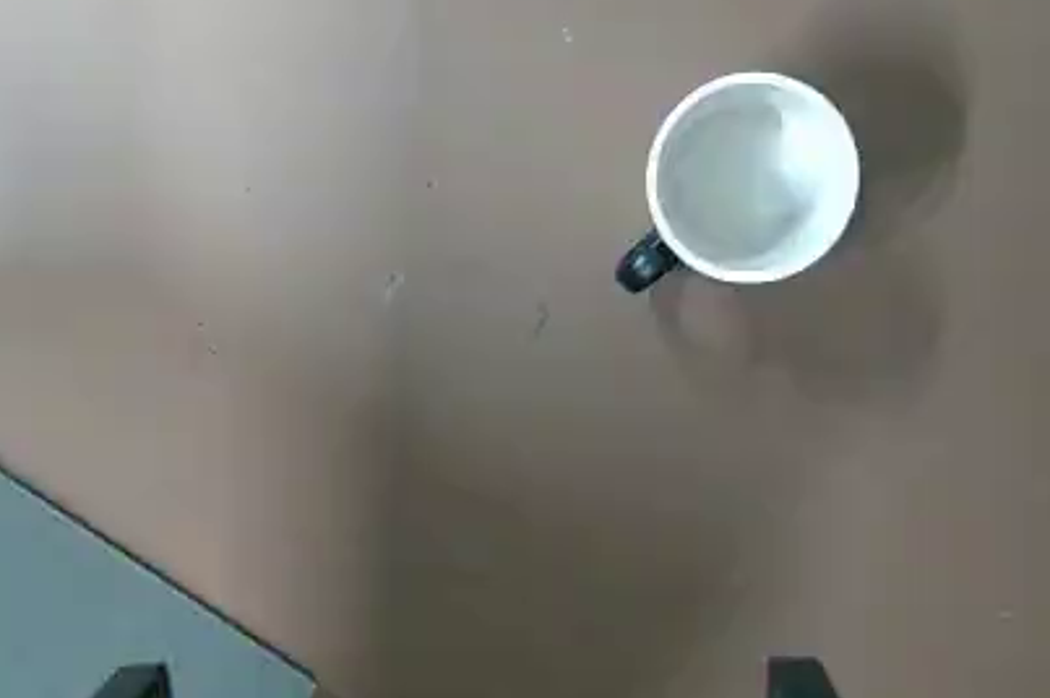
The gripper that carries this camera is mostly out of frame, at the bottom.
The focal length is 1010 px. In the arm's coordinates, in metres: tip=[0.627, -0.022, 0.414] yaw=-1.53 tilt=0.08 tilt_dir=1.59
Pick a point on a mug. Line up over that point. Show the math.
Mug: at (754, 167)
Spot straight below the gripper: (583, 332)
Error right in the image ≈ 0.092 m
Error up in the image ≈ 0.088 m
Image right, in the arm's axes = (cos(yaw), sin(yaw)) = (cos(-1.53), sin(-1.53)) = (0.041, -0.999)
Image up, in the arm's axes = (-sin(yaw), cos(yaw)) = (0.999, 0.041)
Move = error right × image right + error up × image up = 0.092 × (0.041, -0.999) + 0.088 × (0.999, 0.041) = (0.092, -0.088) m
Goal = tip + move = (0.627, -0.022) + (0.092, -0.088) = (0.719, -0.110) m
Length of the move = √(0.092² + (-0.088)²) = 0.127 m
Already lined up (within 0.02 m)? 0.127 ≥ 0.02, so no
